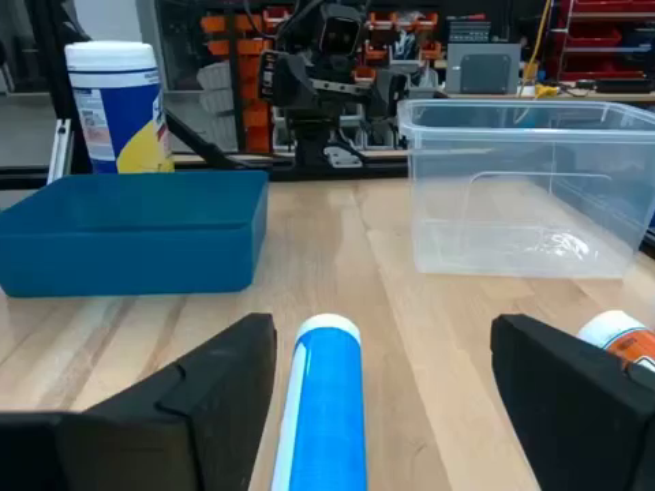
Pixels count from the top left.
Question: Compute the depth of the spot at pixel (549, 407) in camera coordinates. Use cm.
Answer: Close to 7.7 cm.

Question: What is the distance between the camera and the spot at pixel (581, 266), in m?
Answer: I'd say 0.431 m.

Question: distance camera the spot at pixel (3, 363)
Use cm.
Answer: Maybe 34.1 cm.

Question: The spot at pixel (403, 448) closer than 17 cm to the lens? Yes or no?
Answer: No

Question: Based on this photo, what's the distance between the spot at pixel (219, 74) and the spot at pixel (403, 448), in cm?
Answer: ~295.6 cm

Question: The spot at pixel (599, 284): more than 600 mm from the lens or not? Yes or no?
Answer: No

